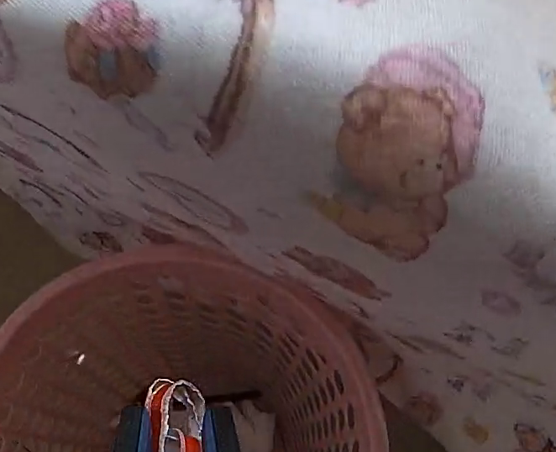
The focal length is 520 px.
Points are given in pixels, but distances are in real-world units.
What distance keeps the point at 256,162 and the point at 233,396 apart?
39.7 centimetres

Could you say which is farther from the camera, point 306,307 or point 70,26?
point 306,307

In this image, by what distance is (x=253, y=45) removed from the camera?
87mm

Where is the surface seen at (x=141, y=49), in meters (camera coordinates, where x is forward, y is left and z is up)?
(0.092, 0.025, 0.034)

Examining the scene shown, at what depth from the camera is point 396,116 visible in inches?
3.22

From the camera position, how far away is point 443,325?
141 mm

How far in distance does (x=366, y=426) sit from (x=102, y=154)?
0.653ft

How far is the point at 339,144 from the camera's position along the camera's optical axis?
0.283ft

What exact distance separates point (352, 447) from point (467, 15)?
10.00 inches

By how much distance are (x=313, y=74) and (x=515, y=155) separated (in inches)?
1.41

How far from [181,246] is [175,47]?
0.692 ft

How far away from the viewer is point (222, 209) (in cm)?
13.7

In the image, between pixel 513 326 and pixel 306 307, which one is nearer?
pixel 513 326

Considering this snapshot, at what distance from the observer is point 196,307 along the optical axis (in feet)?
1.13

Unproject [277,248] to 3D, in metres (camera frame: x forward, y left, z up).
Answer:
(0.152, 0.000, -0.007)

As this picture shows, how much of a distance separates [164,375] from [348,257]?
37.0 centimetres

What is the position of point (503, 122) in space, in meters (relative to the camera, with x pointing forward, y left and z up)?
(0.079, -0.038, 0.018)

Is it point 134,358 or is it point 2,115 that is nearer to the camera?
point 2,115

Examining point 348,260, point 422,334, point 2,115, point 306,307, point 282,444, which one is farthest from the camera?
point 282,444

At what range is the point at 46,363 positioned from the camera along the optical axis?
0.31 metres

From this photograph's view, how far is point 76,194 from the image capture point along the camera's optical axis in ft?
0.83

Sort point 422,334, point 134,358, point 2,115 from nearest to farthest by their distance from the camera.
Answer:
1. point 2,115
2. point 422,334
3. point 134,358

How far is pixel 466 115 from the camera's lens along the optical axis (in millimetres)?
80
